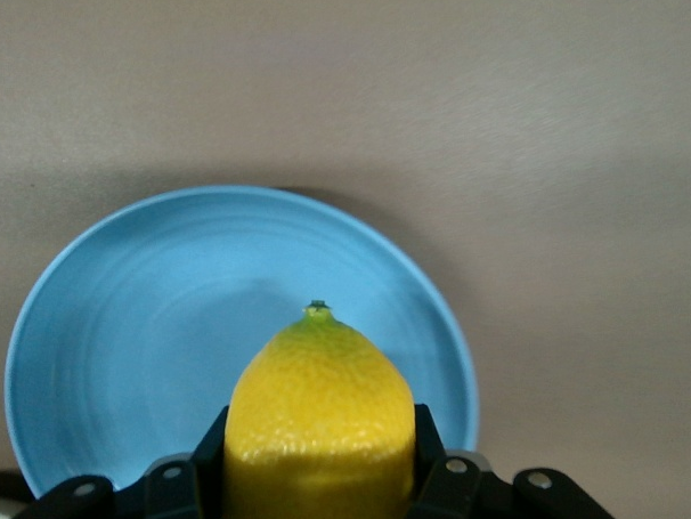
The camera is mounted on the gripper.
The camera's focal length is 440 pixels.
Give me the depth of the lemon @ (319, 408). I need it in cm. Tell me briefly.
11.2 centimeters.
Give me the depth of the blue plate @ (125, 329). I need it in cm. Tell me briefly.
19.3 centimeters.
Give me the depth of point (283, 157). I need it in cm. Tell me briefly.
18.9 centimeters.
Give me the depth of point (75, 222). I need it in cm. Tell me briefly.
19.7 centimeters.
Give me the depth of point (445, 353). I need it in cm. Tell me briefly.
18.2 centimeters.
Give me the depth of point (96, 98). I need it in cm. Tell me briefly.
18.6 centimeters.
